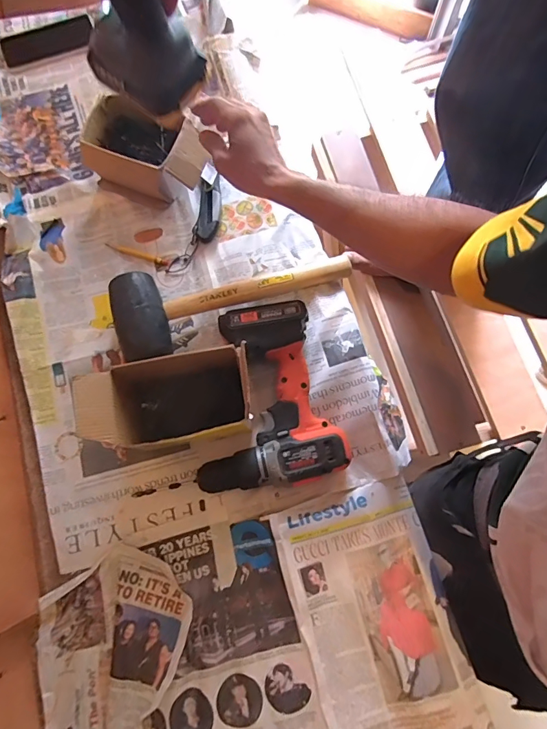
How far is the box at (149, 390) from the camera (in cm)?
51.5
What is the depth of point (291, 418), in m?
0.50
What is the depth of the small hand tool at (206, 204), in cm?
63.7
